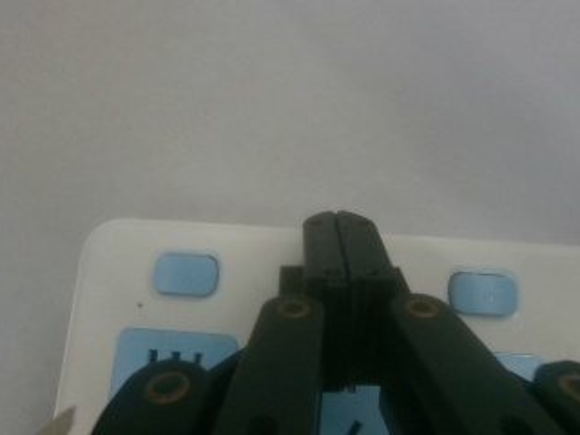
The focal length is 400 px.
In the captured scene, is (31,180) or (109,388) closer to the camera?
(109,388)

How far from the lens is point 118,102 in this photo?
0.156m

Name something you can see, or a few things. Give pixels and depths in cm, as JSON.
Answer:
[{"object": "white power strip", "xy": [551, 272], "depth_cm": 11.0}]

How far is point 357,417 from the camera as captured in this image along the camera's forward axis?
104 millimetres

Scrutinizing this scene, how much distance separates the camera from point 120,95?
0.157 m

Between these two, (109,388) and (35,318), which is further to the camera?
(35,318)

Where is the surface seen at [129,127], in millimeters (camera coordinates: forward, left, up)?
(154, 62, 35)

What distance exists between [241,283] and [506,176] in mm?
108

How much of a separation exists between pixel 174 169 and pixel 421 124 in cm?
9.7

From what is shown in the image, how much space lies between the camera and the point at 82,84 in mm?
158

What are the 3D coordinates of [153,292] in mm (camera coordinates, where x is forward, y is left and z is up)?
(113, 39, -21)

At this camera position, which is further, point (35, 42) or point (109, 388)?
point (35, 42)

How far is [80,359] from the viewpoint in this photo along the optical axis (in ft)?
0.361

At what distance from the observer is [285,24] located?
16.1cm

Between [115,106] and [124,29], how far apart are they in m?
0.033

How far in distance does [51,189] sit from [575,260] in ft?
0.585

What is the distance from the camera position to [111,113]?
6.12 inches

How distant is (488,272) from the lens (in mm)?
111
